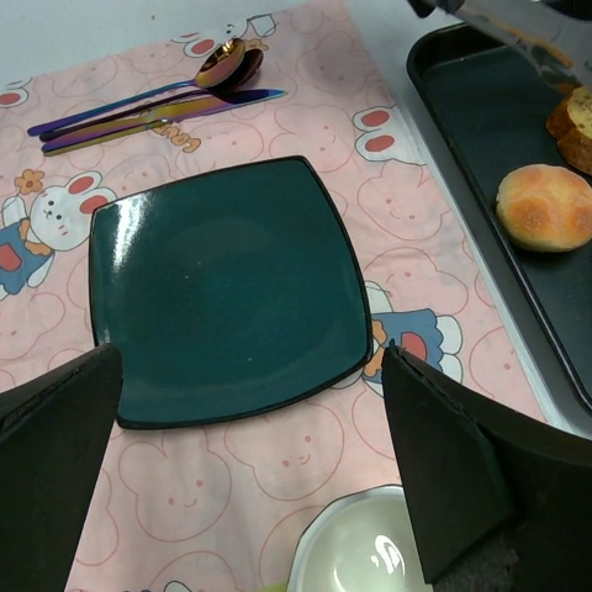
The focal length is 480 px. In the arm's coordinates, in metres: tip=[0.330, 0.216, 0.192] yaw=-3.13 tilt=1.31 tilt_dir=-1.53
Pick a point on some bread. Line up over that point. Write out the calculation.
Bread: at (546, 204)
Spot straight below the gripper: (282, 441)
Offset right in the picture ≈ 0.177 m
Offset up in the picture ≈ 0.144 m
Picture right, in the arm's axes = (cos(yaw), sin(yaw)) = (cos(-3.13), sin(-3.13)) = (-1.000, -0.012)
Picture up, in the arm's axes = (-sin(yaw), cos(yaw)) = (0.012, -1.000)
Move = offset right · picture right + offset up · picture up = 0.177 · (-1.000, -0.012) + 0.144 · (0.012, -1.000) = (-0.175, -0.146) m
Target = tip + move = (0.330, 0.216) + (-0.175, -0.146) = (0.155, 0.070) m
Distance to move = √((-0.175)² + (-0.146)²) = 0.228 m
Lined up to begin with (within 0.02 m)? 0.228 ≥ 0.02, so no
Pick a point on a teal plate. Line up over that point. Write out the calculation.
Teal plate: at (228, 296)
Spot straight below the gripper: (282, 441)
Offset right in the picture ≈ -0.036 m
Offset up in the picture ≈ 0.093 m
Picture right, in the arm's axes = (cos(yaw), sin(yaw)) = (cos(-3.13), sin(-3.13)) = (-1.000, -0.012)
Picture up, in the arm's axes = (-sin(yaw), cos(yaw)) = (0.012, -1.000)
Move = offset right · picture right + offset up · picture up = -0.036 · (-1.000, -0.012) + 0.093 · (0.012, -1.000) = (0.037, -0.093) m
Target = tip + move = (0.330, 0.216) + (0.037, -0.093) = (0.367, 0.123) m
Distance to move = √(0.037² + (-0.093)²) = 0.100 m
Lined up to begin with (within 0.02 m)? 0.100 ≥ 0.02, so no
